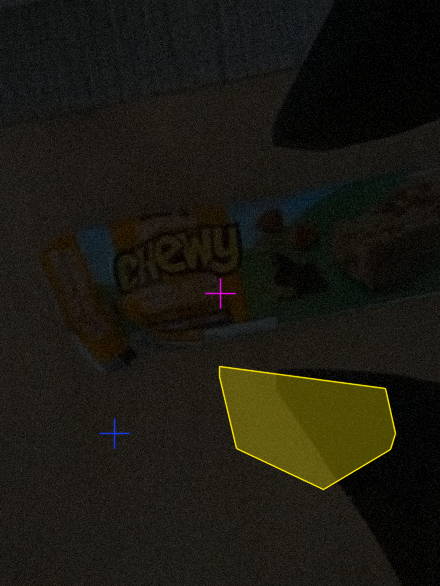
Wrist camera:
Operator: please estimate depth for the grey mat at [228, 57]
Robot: I'd say 6.7 inches.
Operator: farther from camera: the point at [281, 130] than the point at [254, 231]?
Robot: No
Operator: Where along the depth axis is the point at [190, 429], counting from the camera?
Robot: The camera is 6.9 inches from the point at [190, 429].
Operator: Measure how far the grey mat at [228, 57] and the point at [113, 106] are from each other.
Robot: It's about 1.3 inches.
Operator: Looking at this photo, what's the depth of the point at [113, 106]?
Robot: Approximately 6.7 inches.
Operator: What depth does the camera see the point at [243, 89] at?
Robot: 6.7 inches from the camera.
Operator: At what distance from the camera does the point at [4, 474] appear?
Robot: 6.9 inches, roughly.
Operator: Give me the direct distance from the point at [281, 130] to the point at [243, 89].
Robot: approx 2.9 inches
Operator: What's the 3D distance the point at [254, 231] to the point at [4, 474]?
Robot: 4.0 inches
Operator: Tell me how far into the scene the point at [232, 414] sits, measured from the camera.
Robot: Maybe 7.0 inches.
